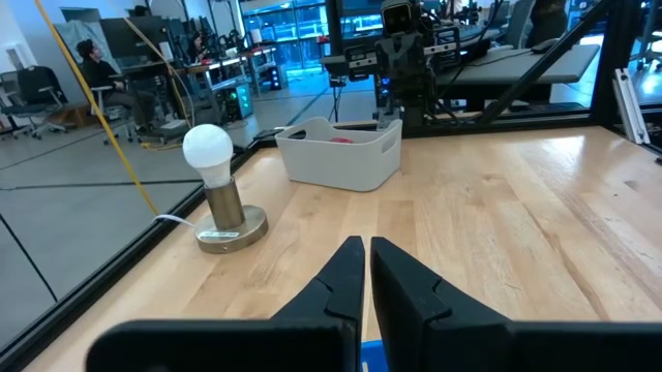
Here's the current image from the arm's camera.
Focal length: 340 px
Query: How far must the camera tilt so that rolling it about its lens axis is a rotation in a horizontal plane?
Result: about 64°
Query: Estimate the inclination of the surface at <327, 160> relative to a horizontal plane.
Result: about 87°
